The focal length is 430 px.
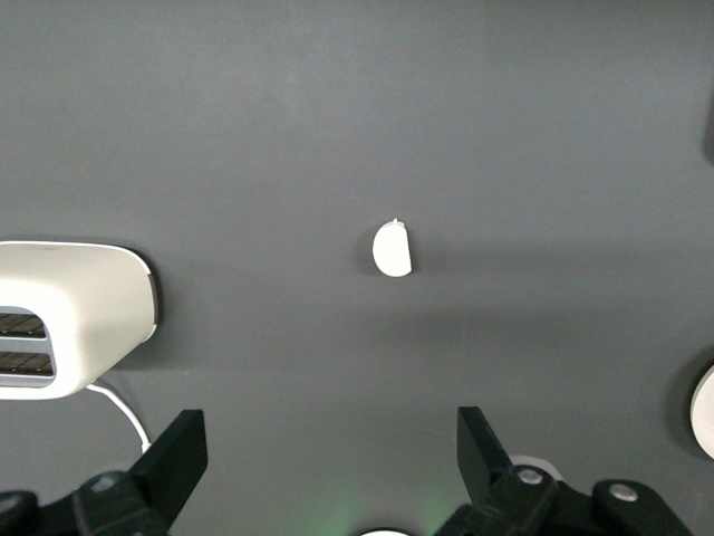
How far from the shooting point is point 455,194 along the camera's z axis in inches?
20.37

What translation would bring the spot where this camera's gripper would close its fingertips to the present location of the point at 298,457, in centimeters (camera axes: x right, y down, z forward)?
(-8.2, 21.1, 47.3)

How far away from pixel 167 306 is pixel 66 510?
507mm

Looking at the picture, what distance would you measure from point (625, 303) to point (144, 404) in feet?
2.205

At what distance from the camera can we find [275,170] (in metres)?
0.517

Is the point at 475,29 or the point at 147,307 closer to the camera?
the point at 475,29

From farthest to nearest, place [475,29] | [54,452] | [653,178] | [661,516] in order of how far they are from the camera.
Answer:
[54,452] > [653,178] > [475,29] > [661,516]

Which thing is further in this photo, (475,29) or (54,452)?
(54,452)

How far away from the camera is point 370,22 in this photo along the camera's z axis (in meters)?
0.467

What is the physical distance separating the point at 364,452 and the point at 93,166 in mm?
525

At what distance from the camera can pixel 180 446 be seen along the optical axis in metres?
0.130

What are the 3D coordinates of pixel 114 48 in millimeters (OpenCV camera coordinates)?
(-278, -253, 484)

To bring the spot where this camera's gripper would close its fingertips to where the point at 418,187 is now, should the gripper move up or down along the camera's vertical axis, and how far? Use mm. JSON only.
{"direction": "up", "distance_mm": 165}

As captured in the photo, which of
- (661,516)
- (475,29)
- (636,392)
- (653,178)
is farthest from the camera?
(636,392)

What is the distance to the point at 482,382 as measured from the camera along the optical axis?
0.589 meters

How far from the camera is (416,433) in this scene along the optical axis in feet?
2.027

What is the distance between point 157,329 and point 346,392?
271 millimetres

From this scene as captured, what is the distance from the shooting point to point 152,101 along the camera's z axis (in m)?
0.499

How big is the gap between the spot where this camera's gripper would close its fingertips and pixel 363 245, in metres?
0.389

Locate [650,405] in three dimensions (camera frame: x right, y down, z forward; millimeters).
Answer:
(400, 183, 590)

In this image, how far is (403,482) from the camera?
644mm

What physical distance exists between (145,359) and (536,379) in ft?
1.766

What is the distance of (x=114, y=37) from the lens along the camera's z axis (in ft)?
1.578

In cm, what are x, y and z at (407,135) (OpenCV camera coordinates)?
(5.5, -15.9, 50.0)

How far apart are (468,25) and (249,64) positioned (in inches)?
9.62

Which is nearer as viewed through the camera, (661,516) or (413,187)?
(661,516)

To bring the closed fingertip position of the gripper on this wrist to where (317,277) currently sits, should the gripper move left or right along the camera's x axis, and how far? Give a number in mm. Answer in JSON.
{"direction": "left", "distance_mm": 45}
